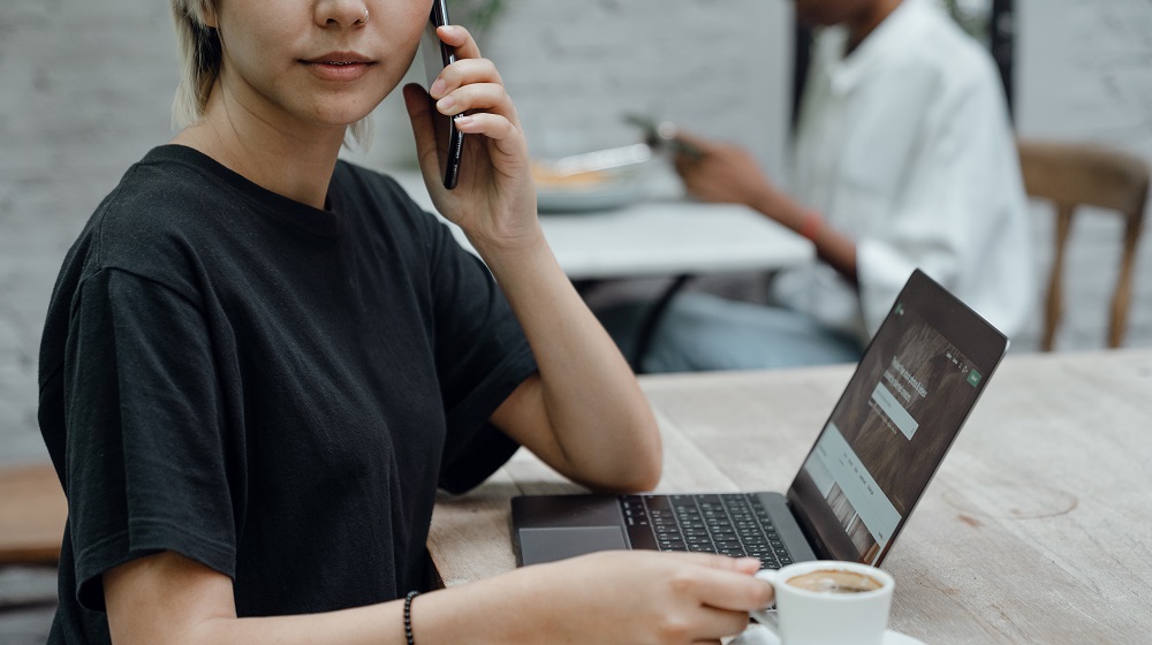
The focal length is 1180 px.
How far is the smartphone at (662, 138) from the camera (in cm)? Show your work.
Edges: (622, 120), (701, 149)
Actual size across the line of sight ≈ 16.5 cm
Size in the image = √((701 − 622)² + (149 − 120)²) = 84 px
Distance = focal length × actual size ÷ size in the image = 1180 × 16.5 ÷ 84 = 231.8 cm
